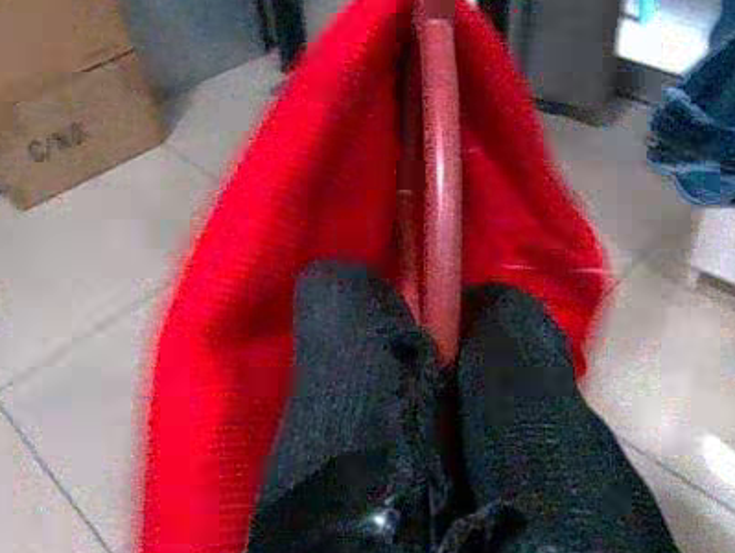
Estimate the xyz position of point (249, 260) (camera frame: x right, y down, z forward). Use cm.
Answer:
(-1.6, -0.2, 10.1)

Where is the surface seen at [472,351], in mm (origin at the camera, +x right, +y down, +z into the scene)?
(11, 8, 83)

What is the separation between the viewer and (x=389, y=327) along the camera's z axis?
0.080m

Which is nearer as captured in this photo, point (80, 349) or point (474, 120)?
point (474, 120)

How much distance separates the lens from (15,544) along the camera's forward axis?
2.912 ft

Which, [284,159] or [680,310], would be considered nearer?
[284,159]

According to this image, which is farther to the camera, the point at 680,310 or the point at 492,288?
the point at 680,310

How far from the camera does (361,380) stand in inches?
2.75

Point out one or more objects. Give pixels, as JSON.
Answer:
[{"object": "red hanger", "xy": [437, 82]}]

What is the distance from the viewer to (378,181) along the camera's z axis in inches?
4.71

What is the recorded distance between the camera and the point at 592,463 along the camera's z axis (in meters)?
0.064

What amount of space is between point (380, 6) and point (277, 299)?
47 mm

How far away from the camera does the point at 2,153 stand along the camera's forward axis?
4.176 ft

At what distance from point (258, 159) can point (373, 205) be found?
2.2 centimetres

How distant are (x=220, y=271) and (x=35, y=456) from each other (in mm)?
989

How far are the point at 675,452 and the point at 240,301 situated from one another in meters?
0.902

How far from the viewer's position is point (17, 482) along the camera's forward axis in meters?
0.947

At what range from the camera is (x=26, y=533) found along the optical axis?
0.898m
